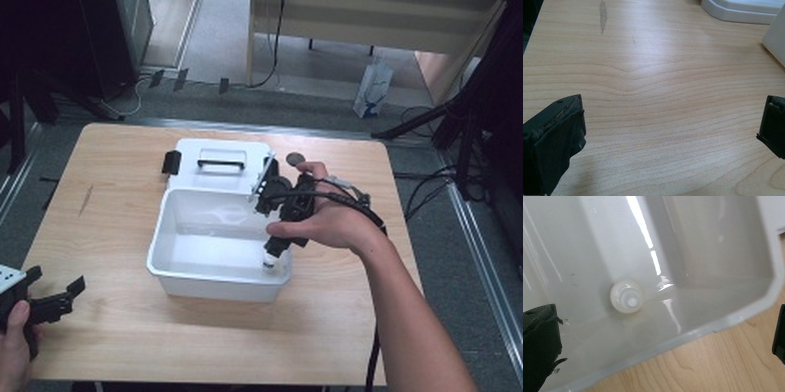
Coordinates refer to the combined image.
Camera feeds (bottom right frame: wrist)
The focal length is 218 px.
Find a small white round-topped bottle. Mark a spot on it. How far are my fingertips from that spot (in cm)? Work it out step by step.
Where the fingertips would meet: pixel (665, 311), depth ~ 11.2 cm
Small white round-topped bottle: pixel (627, 297), depth ~ 23.4 cm
Ahead = object depth - fingertip depth = 23.4 - 11.2 = 12.2 cm
Right of the fingertips ~ -3.1 cm
Down from the fingertips ~ -0.8 cm
Distance = sqrt(ahead**2 + right**2 + down**2) = sqrt(12.2**2 + (-3.1)**2 + (-0.8)**2) = 12.6 cm
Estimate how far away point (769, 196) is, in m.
0.224
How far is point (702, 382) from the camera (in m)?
0.267
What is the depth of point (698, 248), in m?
0.231
